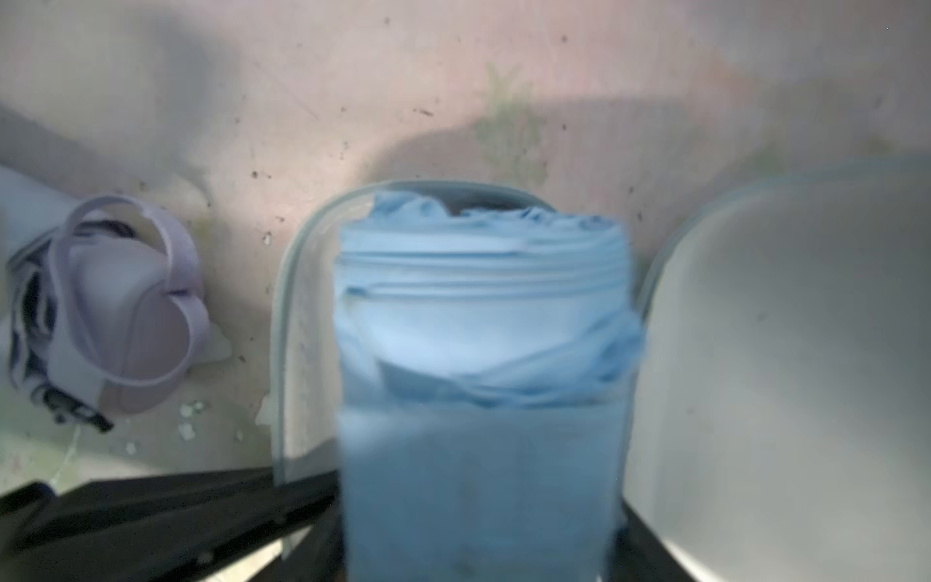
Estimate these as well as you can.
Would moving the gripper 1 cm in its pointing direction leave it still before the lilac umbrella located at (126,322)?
yes
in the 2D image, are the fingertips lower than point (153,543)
no
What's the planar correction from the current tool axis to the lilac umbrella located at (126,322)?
left by 10.6 cm and up by 3.8 cm
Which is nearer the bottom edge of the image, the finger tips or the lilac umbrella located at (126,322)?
the finger tips
